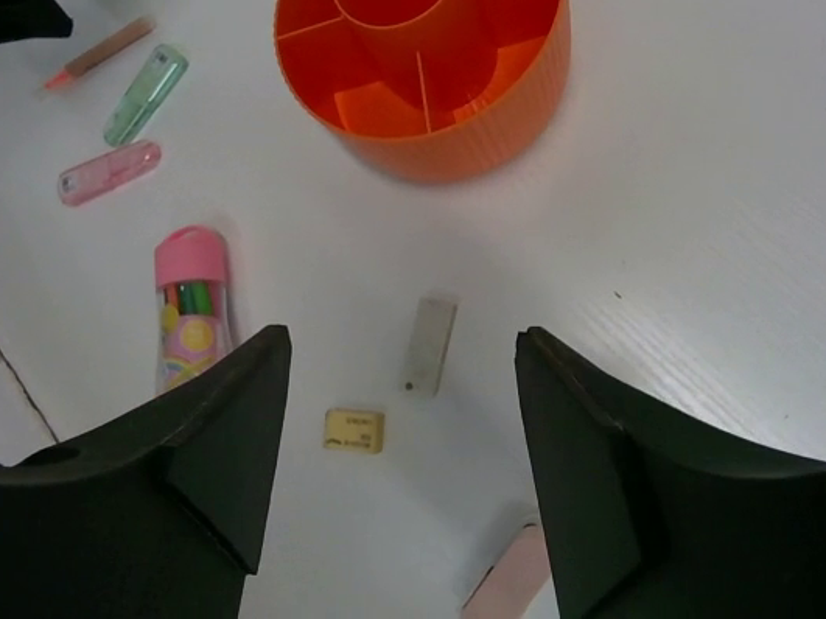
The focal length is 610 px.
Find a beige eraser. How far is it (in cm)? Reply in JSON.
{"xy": [350, 428], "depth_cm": 35.0}
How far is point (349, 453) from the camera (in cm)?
35.6
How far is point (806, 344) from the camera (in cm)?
29.9
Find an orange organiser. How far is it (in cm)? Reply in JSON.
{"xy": [423, 27], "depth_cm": 27.0}
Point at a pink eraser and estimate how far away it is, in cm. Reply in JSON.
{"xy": [511, 587], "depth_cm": 28.4}
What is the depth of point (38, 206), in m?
0.466
